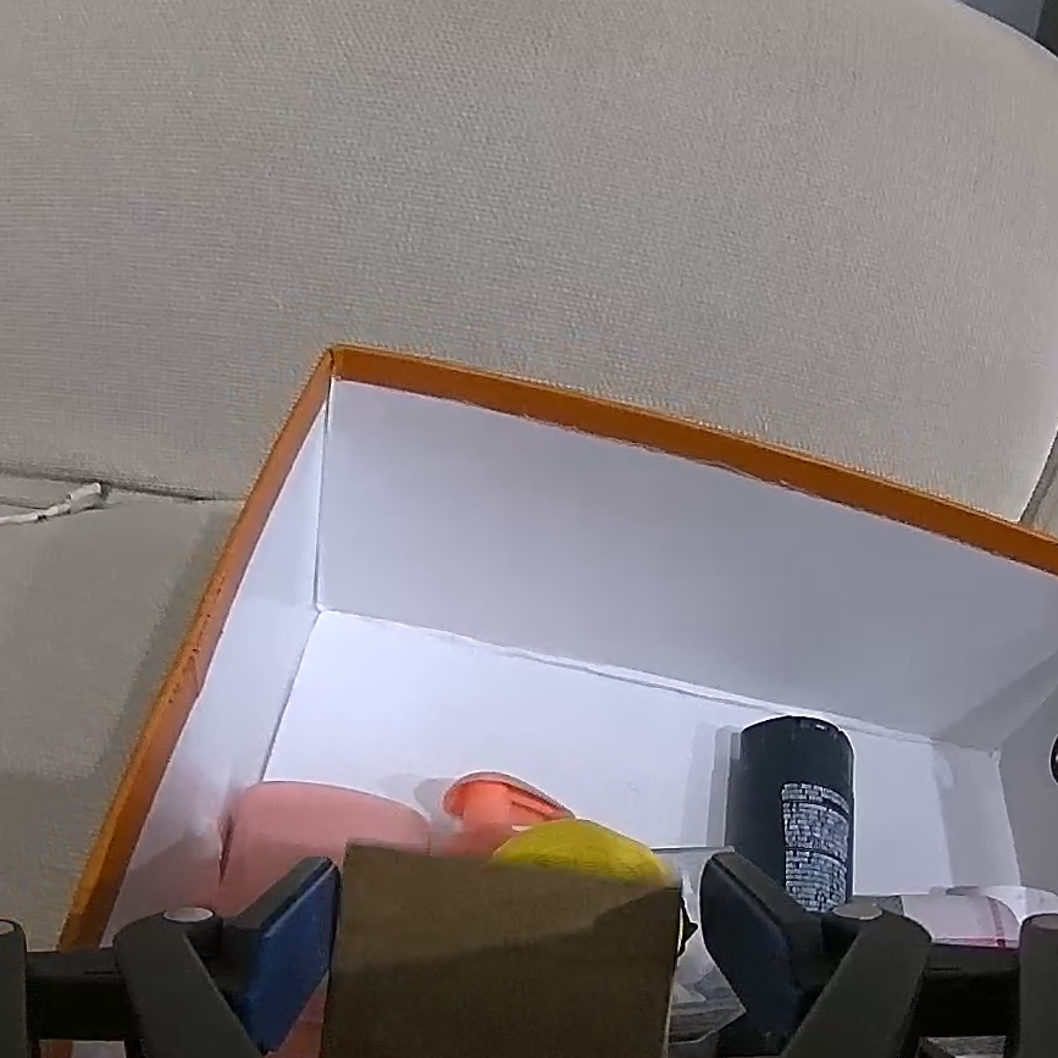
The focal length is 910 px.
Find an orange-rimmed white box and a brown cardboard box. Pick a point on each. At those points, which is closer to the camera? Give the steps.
Orange-rimmed white box: pixel (763, 459), depth ≈ 25.9 cm
Brown cardboard box: pixel (496, 978), depth ≈ 12.8 cm
Depths: 12.8 < 25.9
Answer: brown cardboard box
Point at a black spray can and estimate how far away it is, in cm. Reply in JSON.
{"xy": [795, 806], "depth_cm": 28.6}
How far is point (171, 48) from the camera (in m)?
0.293
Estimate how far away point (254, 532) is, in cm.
21.0
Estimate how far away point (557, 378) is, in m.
0.379
